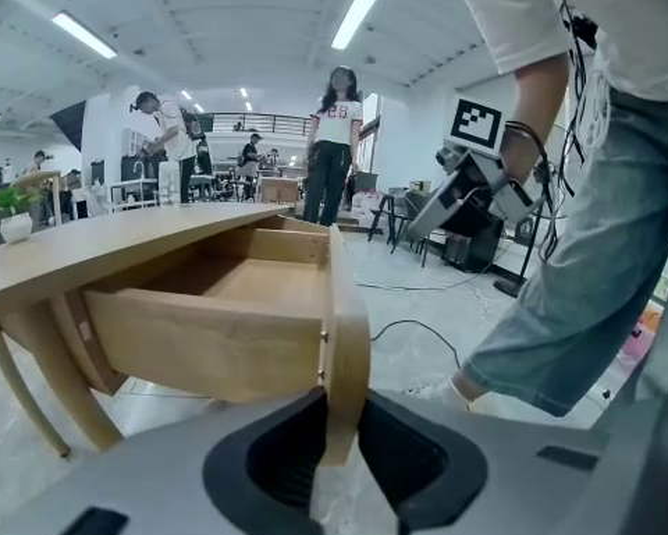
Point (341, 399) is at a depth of 8 cm.
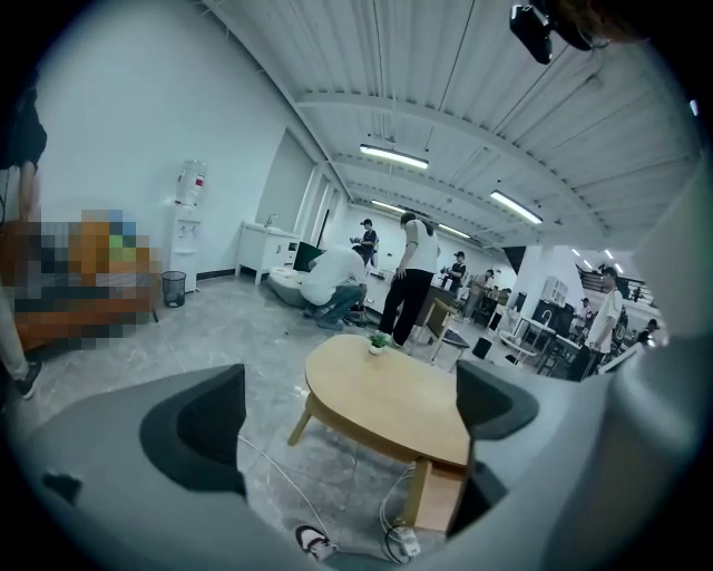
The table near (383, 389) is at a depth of 54 cm.
